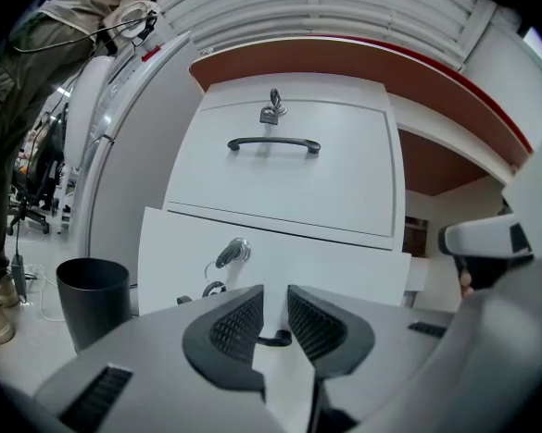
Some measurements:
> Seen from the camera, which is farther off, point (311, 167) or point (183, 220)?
That's point (183, 220).
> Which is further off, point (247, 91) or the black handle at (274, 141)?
That would be point (247, 91).
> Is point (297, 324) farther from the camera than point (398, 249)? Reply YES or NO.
NO
